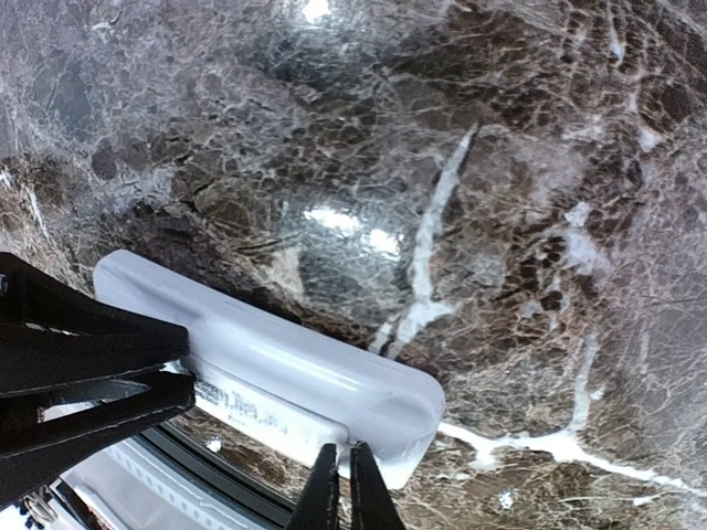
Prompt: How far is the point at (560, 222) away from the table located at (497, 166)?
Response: roughly 2.0cm

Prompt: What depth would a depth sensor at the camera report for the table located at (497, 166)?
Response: Looks like 7.7cm.

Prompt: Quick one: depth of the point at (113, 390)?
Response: Around 9.0cm.

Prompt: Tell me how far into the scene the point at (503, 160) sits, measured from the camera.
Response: About 7.6cm from the camera.

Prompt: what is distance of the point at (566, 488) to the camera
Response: 10.5cm or so.

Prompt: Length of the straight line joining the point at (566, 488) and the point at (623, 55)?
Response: Roughly 13.7cm in a straight line.

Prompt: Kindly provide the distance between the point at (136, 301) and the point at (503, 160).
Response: 11.3cm or so.

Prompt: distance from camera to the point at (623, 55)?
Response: 5.7cm, roughly.

